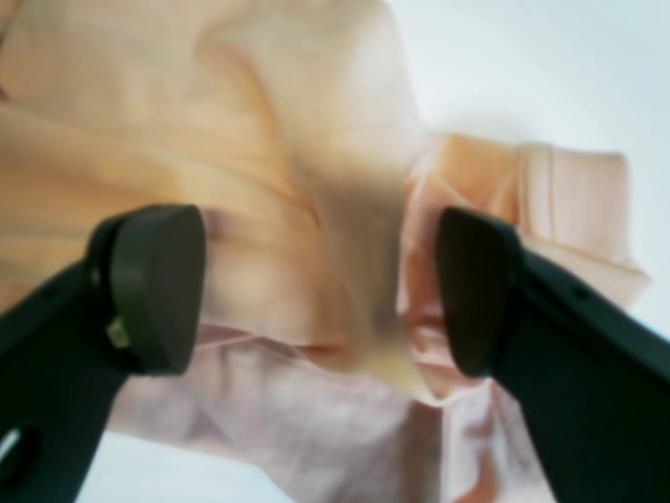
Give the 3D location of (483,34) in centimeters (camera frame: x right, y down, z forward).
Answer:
(5.8, -8.6, 16.3)

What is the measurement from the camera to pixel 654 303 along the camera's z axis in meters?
0.164

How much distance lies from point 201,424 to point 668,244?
207 mm

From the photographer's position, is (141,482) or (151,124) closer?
(151,124)

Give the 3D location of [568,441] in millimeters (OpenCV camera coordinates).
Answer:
(38, 31, 67)

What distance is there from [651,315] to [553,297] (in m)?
0.130

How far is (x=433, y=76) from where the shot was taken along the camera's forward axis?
16.4 centimetres

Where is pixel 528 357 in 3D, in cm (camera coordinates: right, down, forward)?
(3.5, 2.0, 7.5)

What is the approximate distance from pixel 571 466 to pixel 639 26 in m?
0.171

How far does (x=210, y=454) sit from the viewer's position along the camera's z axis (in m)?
0.182

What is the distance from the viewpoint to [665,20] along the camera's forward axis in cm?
15.8

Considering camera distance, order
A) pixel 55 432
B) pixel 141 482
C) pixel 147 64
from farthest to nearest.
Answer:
pixel 141 482
pixel 147 64
pixel 55 432

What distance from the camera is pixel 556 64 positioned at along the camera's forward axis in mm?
162

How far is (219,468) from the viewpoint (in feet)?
0.601

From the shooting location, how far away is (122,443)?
18.6 cm

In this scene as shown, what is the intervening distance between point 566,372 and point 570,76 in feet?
0.461

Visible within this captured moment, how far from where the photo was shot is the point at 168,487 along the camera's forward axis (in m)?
0.185

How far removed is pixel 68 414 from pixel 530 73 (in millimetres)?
184

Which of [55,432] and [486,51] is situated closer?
[55,432]

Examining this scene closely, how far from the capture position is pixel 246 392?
157 mm

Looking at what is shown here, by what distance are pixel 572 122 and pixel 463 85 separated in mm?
44

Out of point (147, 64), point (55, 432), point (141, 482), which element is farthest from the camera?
point (141, 482)

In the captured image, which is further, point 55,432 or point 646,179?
point 646,179
